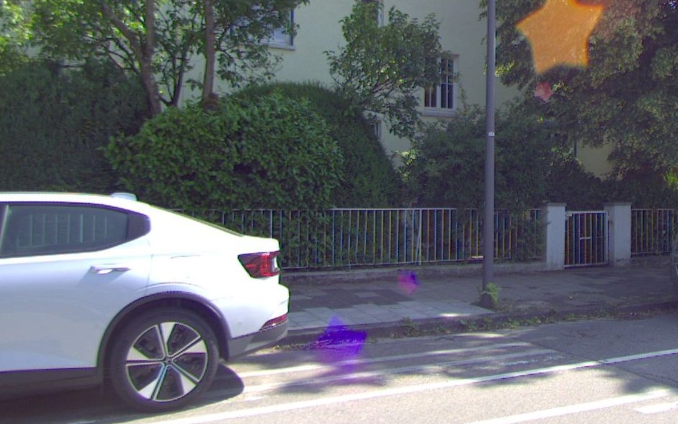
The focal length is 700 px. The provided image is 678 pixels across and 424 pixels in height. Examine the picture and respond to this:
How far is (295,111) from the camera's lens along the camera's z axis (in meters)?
11.0

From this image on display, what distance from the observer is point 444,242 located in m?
13.4

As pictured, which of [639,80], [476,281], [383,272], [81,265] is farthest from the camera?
[639,80]

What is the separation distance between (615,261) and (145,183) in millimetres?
8329

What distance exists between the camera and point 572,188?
14.0 meters

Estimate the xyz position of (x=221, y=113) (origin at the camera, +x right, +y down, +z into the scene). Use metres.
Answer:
(-1.56, -1.31, 10.10)

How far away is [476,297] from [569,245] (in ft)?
19.8

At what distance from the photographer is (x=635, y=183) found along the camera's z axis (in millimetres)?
13570

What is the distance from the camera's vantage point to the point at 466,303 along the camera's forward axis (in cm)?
882

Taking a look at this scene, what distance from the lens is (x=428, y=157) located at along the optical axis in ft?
39.0

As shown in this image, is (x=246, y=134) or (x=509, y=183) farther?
(x=509, y=183)

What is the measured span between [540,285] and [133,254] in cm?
654

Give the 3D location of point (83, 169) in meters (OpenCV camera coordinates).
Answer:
(-3.24, -0.55, 9.96)

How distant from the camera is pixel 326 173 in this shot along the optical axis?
11.0 m

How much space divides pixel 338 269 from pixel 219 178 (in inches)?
85.4

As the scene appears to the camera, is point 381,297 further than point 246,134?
No

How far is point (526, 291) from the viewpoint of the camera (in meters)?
9.66

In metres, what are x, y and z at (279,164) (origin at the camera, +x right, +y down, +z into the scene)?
(-0.82, -0.67, 10.58)

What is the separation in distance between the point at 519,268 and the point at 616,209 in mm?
2561

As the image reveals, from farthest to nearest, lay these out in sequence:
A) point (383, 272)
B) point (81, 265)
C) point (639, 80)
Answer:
1. point (639, 80)
2. point (383, 272)
3. point (81, 265)

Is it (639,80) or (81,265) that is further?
(639,80)

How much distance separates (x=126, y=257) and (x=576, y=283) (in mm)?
7073

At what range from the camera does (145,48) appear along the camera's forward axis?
1020 centimetres
